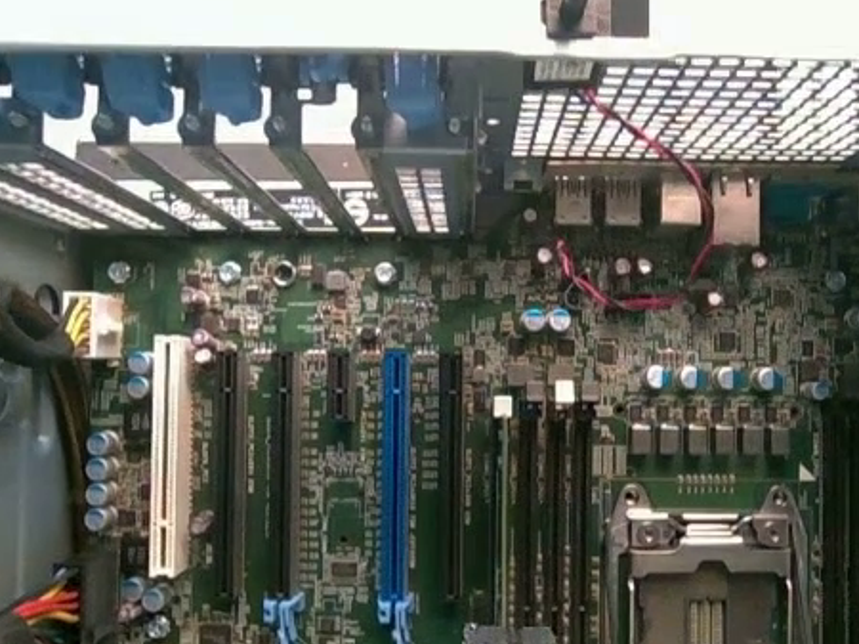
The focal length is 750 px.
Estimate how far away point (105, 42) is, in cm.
13.3
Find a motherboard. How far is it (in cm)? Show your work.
Pixel: (369, 448)
Edge pixels: (94, 505), (822, 452)
Size in the image = sqrt((822 - 94)**2 + (505 - 452)**2) = 730 px
True size ~ 27.1 cm
Depth = focal length * true size / size in the image = 750 * 27.1 / 730 = 27.8 cm
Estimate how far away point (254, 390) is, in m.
0.283
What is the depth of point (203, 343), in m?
0.272
